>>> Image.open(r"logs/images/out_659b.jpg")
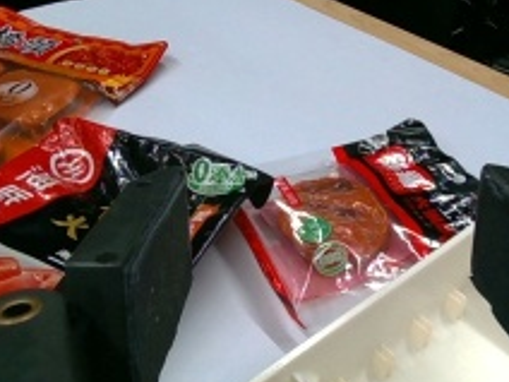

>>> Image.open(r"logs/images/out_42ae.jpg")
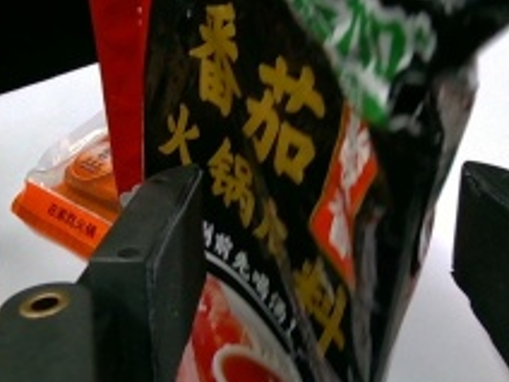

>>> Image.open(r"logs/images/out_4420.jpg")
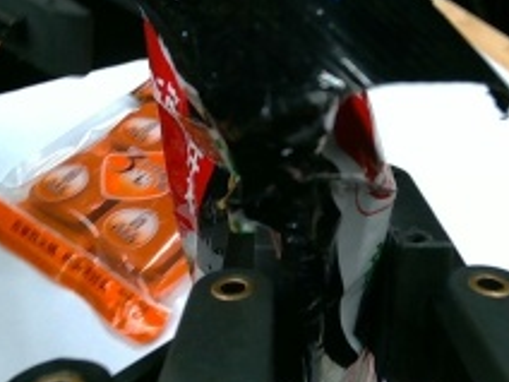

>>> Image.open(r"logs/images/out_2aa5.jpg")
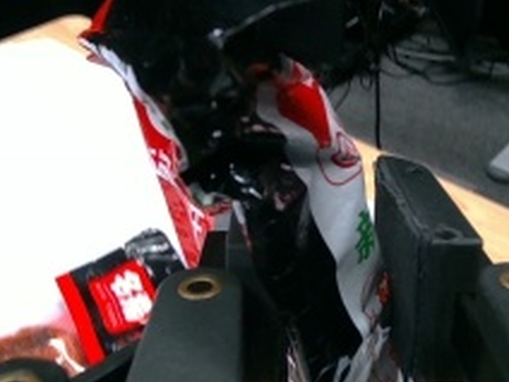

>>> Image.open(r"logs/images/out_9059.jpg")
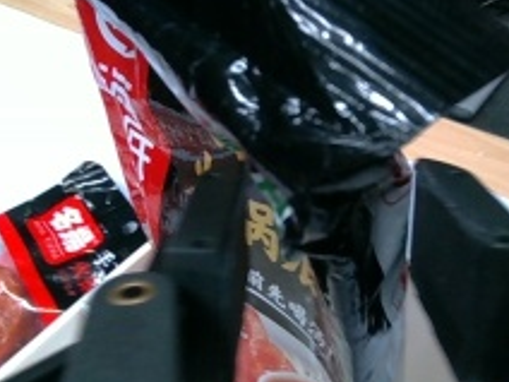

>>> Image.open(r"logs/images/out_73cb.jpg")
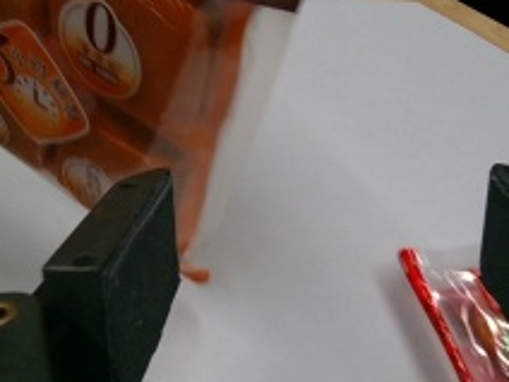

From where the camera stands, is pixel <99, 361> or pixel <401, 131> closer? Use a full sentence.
Of pixel <99, 361> and pixel <401, 131>, nearest the camera position is pixel <99, 361>.
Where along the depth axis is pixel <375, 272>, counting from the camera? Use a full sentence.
Measured from the camera, pixel <375, 272> is 30.1 cm away.
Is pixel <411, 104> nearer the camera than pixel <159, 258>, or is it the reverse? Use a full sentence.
Looking at pixel <411, 104> and pixel <159, 258>, what sits nearer the lens is pixel <159, 258>.
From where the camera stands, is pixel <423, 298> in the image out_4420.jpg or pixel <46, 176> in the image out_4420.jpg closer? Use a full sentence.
Comparing pixel <423, 298> in the image out_4420.jpg with pixel <46, 176> in the image out_4420.jpg, the nearer to the camera is pixel <423, 298> in the image out_4420.jpg.
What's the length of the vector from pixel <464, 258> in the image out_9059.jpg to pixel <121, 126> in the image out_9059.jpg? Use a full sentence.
The direct distance between pixel <464, 258> in the image out_9059.jpg and pixel <121, 126> in the image out_9059.jpg works out to 11.5 cm.
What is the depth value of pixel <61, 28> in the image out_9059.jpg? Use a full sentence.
The z-distance from the camera to pixel <61, 28> in the image out_9059.jpg is 48.8 cm.
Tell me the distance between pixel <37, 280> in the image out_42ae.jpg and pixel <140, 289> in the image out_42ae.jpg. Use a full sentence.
A straight line from pixel <37, 280> in the image out_42ae.jpg to pixel <140, 289> in the image out_42ae.jpg would be 27.9 cm long.
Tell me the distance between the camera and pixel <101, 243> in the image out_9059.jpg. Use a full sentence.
The camera is separated from pixel <101, 243> in the image out_9059.jpg by 28.8 cm.
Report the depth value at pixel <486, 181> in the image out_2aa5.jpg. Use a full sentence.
Pixel <486, 181> in the image out_2aa5.jpg lies at roughly 135.7 cm from the camera.
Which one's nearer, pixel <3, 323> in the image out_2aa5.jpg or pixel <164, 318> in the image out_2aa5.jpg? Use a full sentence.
Comparing pixel <3, 323> in the image out_2aa5.jpg and pixel <164, 318> in the image out_2aa5.jpg, the smaller distance from the camera belongs to pixel <164, 318> in the image out_2aa5.jpg.
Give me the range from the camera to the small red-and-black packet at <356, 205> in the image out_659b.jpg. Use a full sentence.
Along the camera's viewing axis, the small red-and-black packet at <356, 205> in the image out_659b.jpg is 28.9 cm out.
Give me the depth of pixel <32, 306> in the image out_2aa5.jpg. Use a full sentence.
The distance from the camera to pixel <32, 306> in the image out_2aa5.jpg is 31.6 cm.
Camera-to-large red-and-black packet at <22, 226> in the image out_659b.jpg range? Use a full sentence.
The estimated depth of the large red-and-black packet at <22, 226> in the image out_659b.jpg from the camera is 27.2 cm.
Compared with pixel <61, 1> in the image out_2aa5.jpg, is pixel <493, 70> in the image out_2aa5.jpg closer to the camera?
no
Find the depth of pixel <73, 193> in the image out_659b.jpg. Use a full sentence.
Pixel <73, 193> in the image out_659b.jpg sits 29.9 cm from the camera.
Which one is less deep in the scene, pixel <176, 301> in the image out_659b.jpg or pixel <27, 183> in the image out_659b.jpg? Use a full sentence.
Of pixel <176, 301> in the image out_659b.jpg and pixel <27, 183> in the image out_659b.jpg, nearest the camera position is pixel <176, 301> in the image out_659b.jpg.
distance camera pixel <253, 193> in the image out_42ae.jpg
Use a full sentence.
Pixel <253, 193> in the image out_42ae.jpg sits 11.5 cm from the camera.
